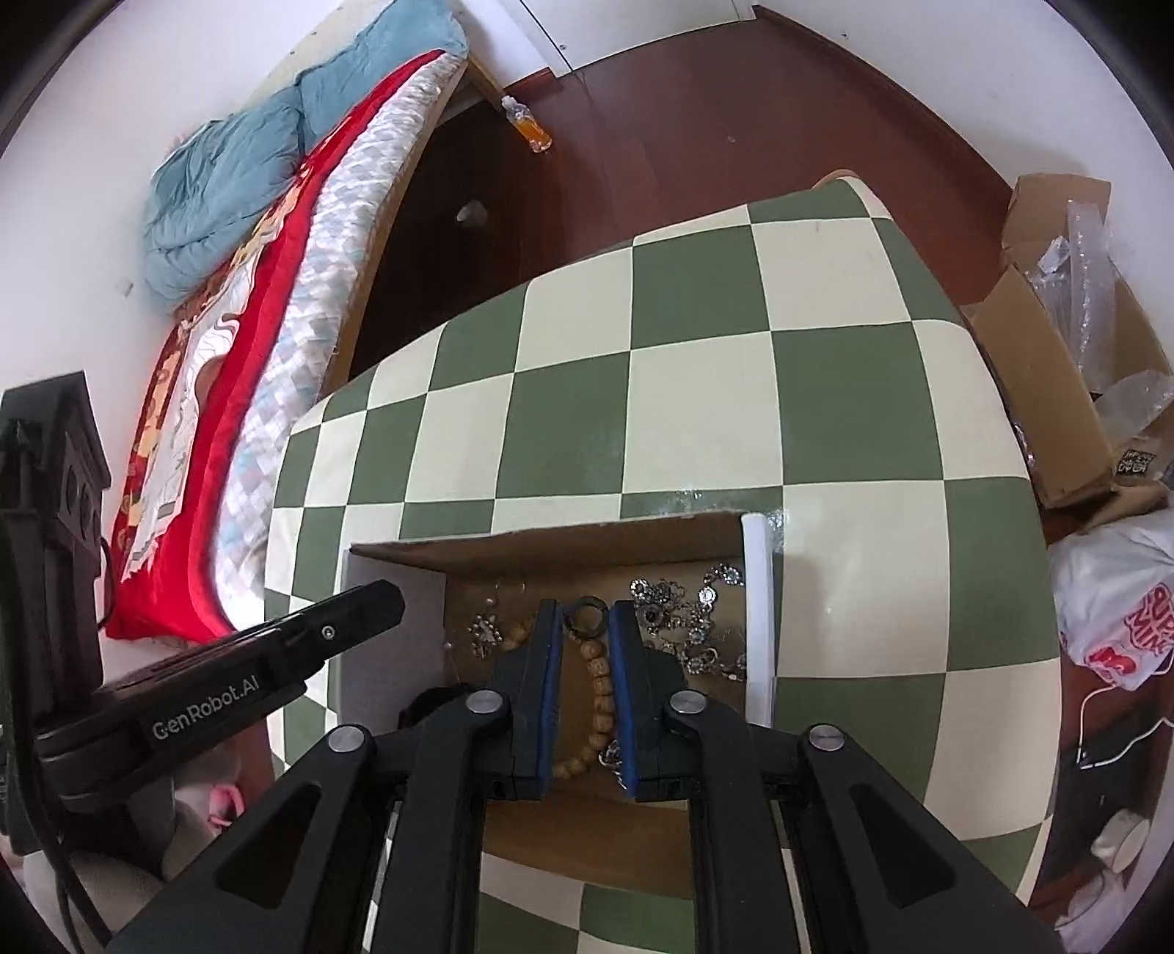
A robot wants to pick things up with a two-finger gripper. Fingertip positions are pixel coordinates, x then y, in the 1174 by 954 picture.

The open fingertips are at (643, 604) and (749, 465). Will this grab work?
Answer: Yes

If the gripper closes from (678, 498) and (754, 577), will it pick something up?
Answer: No

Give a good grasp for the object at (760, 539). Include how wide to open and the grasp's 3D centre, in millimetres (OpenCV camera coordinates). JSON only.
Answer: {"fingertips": [[684, 584], [744, 488]], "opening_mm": 39, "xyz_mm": [45, 13, 150]}

